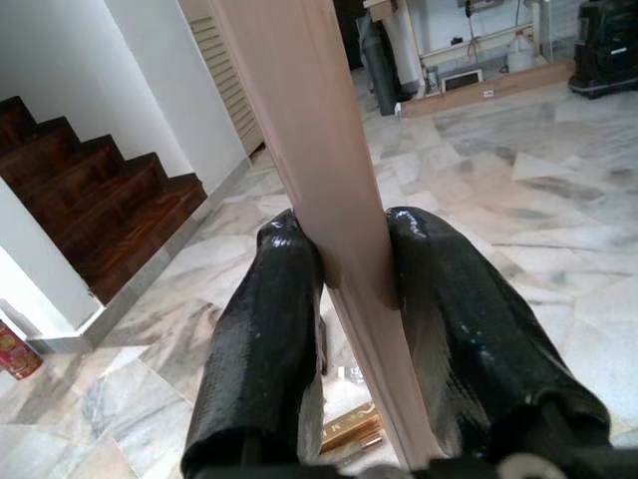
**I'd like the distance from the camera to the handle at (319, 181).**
7.6 centimetres

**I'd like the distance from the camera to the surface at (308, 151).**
7.3 centimetres

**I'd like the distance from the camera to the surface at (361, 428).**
85.9 centimetres

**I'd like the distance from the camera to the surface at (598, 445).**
6.2 centimetres

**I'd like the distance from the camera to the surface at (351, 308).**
9.6 centimetres

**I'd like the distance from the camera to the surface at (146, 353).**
138.2 centimetres

